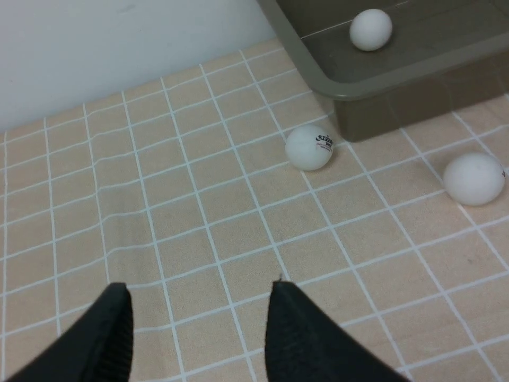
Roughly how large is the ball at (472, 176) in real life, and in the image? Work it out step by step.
Actual size ≈ 3.8 cm
Opposite edges: (462, 155), (486, 202)
Size in pixels = √((486 - 462)² + (202 - 155)²) = 53 px
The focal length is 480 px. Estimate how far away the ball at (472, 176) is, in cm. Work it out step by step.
Depth = focal length · actual size / size in pixels = 480 · 3.8 / 53 = 34.4 cm
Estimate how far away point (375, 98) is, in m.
0.368
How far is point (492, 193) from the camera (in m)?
0.346
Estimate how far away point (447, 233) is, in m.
0.359
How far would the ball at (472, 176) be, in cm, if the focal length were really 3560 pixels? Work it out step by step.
Depth = focal length · actual size / size in pixels = 3560 · 3.8 / 53 = 255.2 cm
